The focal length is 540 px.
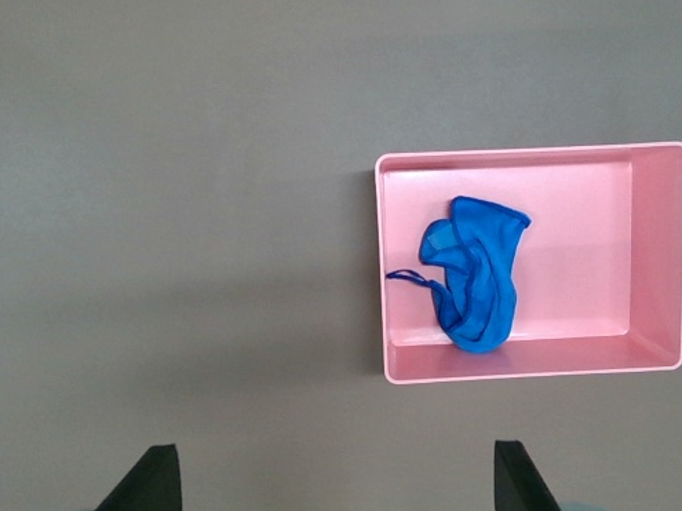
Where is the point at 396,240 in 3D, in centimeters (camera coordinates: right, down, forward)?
(6.7, -1.8, 64.6)

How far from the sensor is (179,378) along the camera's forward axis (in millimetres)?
679

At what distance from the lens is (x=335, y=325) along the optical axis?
661 mm

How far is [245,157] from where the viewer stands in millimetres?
640

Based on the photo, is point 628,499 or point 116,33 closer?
point 116,33

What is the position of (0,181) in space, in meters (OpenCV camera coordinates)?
(-0.407, -0.089, 0.659)

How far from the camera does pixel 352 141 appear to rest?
0.631 meters

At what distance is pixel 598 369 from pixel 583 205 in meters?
0.197

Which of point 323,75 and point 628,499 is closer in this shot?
point 323,75

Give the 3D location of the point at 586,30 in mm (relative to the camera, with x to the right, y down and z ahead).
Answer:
(285, -261, 601)

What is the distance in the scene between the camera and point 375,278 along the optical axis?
2.135ft

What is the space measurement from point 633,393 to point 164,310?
598mm

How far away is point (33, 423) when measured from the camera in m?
0.696

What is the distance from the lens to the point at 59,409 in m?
0.692

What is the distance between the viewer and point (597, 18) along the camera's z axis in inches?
23.57

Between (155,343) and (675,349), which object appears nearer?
(675,349)

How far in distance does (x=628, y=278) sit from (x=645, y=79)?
239 millimetres

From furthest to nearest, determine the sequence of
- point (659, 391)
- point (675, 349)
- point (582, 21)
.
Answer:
1. point (659, 391)
2. point (582, 21)
3. point (675, 349)

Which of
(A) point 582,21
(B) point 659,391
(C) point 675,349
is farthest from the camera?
(B) point 659,391

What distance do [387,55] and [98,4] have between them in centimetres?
33.8

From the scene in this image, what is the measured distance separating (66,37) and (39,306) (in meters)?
0.323

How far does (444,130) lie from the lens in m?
0.624

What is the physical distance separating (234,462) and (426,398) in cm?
25.9
